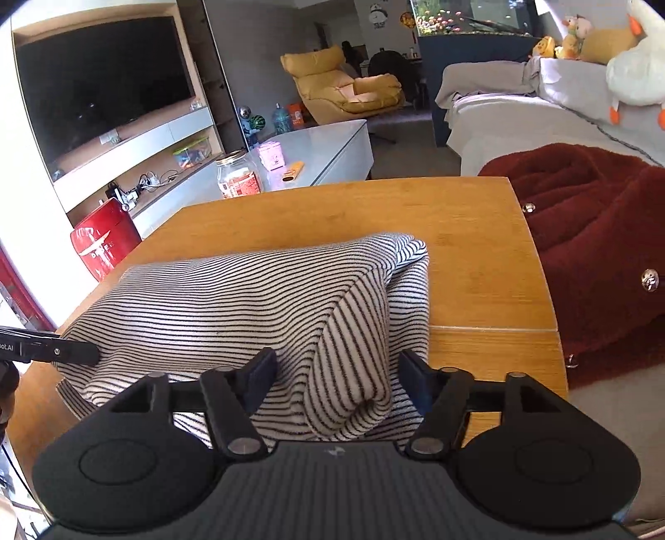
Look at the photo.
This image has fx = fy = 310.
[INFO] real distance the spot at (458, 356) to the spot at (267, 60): 4.63 metres.
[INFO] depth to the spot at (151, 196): 2.11 metres.
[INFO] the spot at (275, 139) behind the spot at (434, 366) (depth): 1.39 metres.
